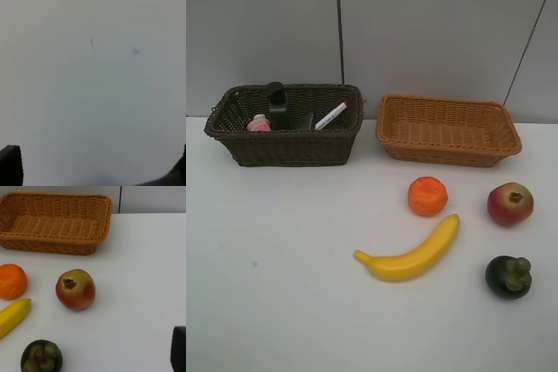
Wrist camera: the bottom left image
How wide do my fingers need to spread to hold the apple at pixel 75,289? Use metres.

About 0.070 m

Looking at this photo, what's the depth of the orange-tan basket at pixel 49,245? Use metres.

About 0.535 m

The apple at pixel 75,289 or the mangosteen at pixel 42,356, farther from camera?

The apple

